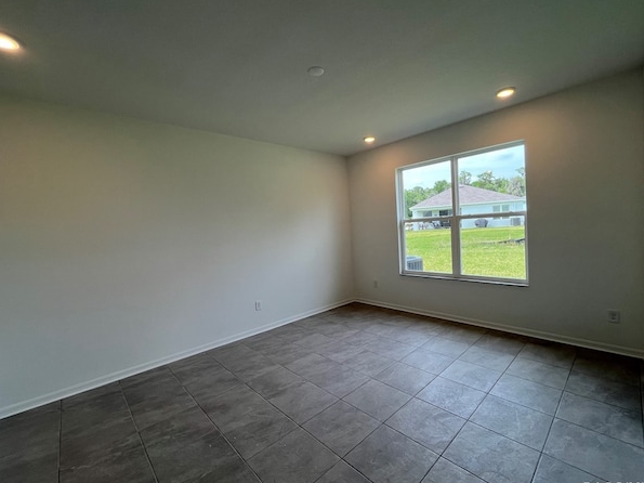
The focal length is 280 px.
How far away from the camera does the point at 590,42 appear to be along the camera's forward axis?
1.95m

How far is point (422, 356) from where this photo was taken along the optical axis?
2.79 meters

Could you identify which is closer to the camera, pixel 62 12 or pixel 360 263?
pixel 62 12

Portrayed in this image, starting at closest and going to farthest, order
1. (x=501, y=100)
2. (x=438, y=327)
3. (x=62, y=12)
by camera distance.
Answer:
1. (x=62, y=12)
2. (x=501, y=100)
3. (x=438, y=327)

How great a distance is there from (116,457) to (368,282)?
3.79m

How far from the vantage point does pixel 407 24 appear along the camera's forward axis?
5.62 ft

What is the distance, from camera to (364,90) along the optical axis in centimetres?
254

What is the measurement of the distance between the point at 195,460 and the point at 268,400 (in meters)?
0.66

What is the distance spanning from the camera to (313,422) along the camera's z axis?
1.96 metres

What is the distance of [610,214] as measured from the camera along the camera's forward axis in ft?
8.32

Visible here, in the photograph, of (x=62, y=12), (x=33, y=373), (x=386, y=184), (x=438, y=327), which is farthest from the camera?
(x=386, y=184)

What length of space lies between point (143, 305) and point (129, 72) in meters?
2.16

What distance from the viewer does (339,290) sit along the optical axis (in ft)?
16.0

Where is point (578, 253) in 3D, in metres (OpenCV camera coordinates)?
(2.62, 0.12, 2.74)

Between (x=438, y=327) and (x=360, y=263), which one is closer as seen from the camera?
(x=438, y=327)

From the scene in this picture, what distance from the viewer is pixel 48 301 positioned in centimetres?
250

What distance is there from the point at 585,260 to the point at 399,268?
2189mm

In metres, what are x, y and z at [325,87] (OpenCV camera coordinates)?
(0.04, -1.38, 2.45)

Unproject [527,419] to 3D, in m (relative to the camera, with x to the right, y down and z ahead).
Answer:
(1.38, 1.19, 1.82)

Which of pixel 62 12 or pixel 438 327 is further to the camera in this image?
pixel 438 327

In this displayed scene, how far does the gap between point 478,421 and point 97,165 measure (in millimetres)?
3866

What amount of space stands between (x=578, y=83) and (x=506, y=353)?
2.72m

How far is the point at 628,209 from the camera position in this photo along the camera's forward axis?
2444 mm
